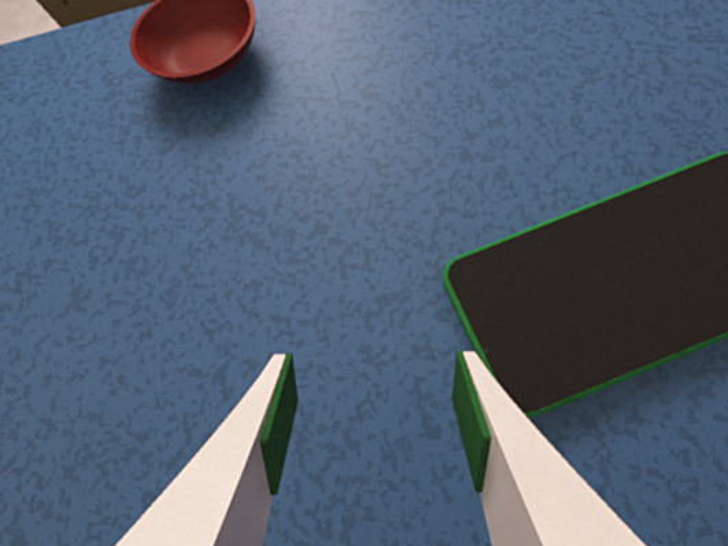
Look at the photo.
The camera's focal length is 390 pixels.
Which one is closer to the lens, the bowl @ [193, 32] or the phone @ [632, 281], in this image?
It's the phone.

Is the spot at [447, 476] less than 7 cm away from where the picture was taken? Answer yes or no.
No

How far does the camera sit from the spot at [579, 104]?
It's 21.0 cm away.

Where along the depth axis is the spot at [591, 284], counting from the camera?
Its depth is about 16.9 cm.

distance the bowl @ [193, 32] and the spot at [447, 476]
Around 30.0 cm, point to point.

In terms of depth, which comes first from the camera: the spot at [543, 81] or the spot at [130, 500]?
The spot at [130, 500] is closer.

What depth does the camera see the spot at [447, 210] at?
That's 19.9 cm.

